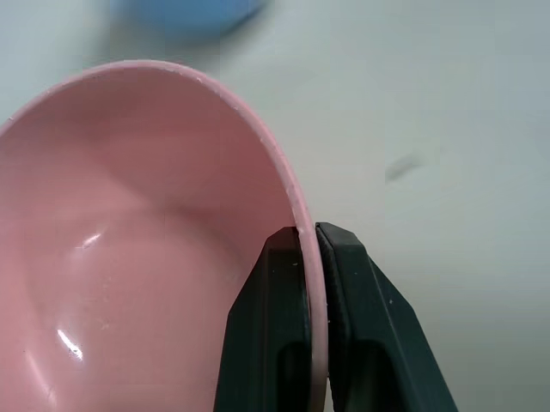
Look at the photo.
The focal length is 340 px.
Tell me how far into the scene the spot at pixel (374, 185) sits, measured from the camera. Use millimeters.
157
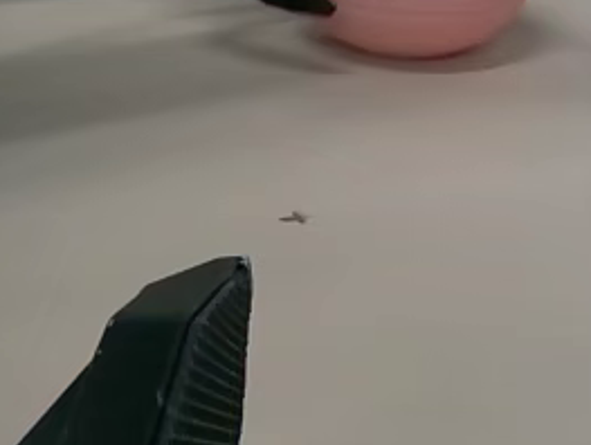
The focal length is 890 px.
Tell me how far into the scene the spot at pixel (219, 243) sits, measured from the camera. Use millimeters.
284
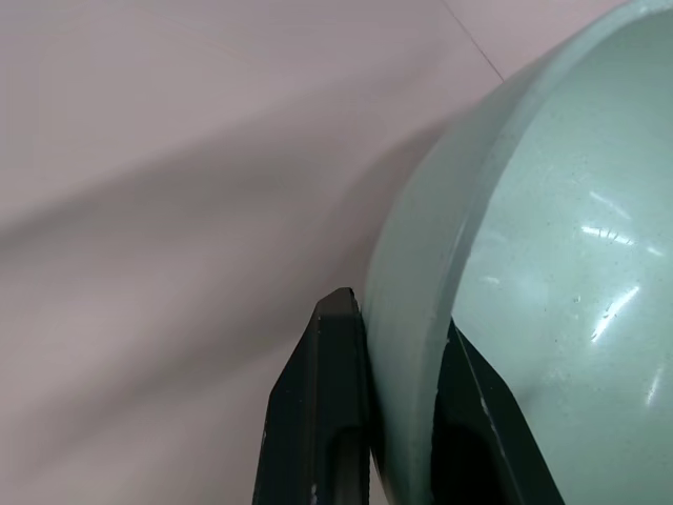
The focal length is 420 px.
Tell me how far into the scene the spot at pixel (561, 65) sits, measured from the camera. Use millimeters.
57
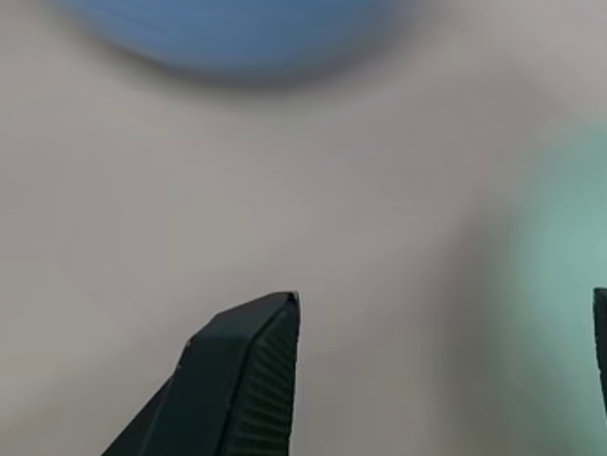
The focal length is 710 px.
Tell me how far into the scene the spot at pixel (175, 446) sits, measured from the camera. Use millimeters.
67
